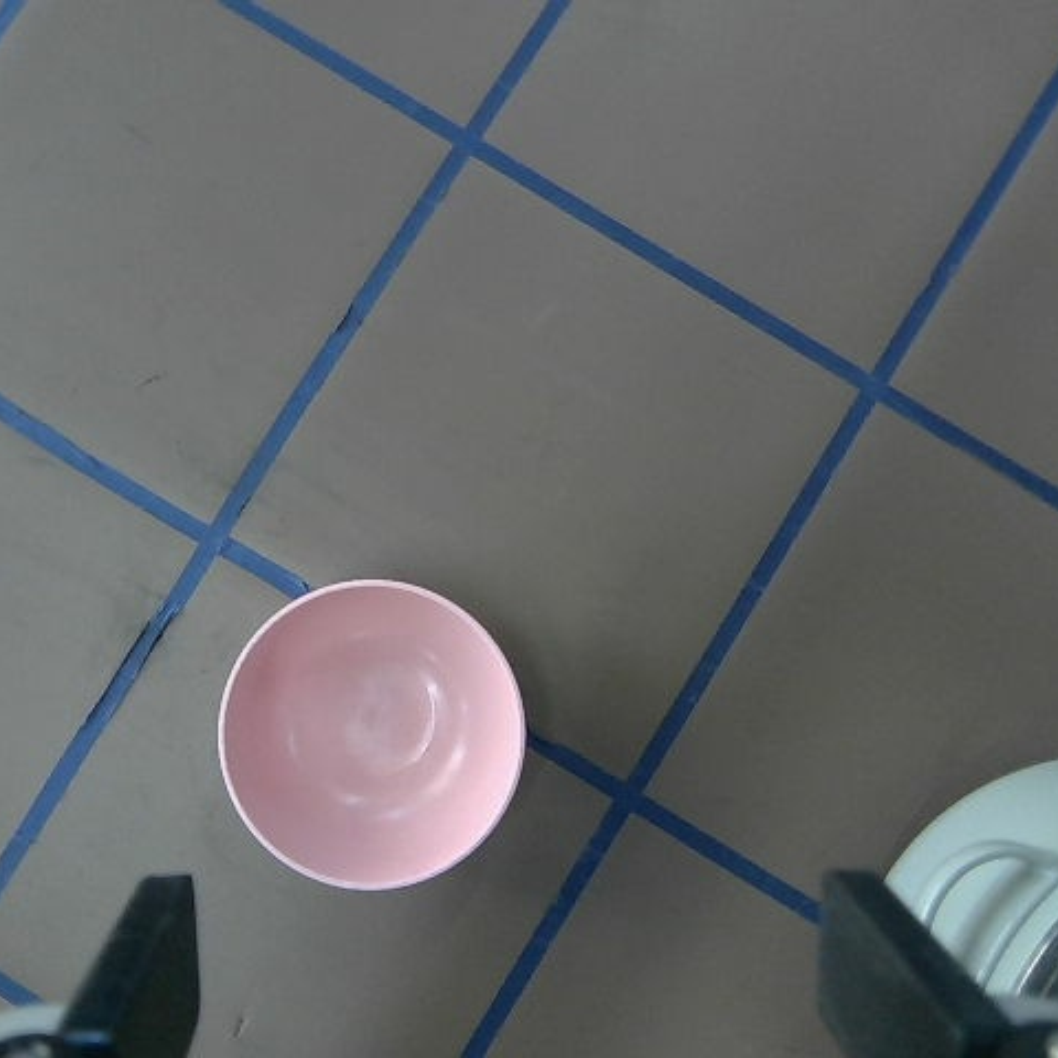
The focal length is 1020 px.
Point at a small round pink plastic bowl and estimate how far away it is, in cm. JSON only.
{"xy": [369, 706], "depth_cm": 49.8}
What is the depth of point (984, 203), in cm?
51.6
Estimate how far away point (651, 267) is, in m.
0.52
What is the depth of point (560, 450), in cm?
51.1
